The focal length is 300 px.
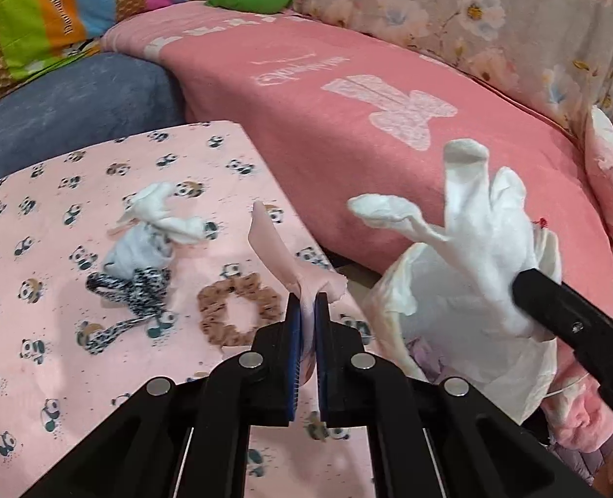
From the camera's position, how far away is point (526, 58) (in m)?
0.58

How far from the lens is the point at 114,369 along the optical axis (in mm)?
200

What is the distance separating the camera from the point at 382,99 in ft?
1.59

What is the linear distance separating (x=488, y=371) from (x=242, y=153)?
475 mm

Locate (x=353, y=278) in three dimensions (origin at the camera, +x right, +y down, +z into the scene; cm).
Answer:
(8.9, 5.5, 55.9)

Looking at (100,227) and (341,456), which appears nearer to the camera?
(341,456)

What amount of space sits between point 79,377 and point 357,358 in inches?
9.74

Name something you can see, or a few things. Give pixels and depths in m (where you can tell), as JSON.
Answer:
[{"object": "panda-print cover", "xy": [11, 346]}, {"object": "leopard-print band", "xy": [133, 297]}, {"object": "brown scrunchie", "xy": [238, 306], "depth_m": 0.260}, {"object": "pale pink cloth", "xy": [277, 253], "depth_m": 0.143}, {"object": "blue-grey cushion", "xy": [50, 116]}, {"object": "pink blanket", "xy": [377, 101], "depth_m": 0.471}]

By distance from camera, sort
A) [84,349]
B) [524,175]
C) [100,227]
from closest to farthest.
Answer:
1. [84,349]
2. [100,227]
3. [524,175]

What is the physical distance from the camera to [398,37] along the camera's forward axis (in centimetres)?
80.2

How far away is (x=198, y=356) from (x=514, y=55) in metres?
1.03

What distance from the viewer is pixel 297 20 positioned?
0.84 metres

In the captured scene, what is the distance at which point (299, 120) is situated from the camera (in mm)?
438

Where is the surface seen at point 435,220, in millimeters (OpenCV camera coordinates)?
(183, -39, 400)

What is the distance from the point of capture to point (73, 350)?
197 millimetres

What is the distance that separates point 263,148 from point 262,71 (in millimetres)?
147

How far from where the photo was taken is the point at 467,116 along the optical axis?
52.9 cm

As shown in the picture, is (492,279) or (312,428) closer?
(492,279)
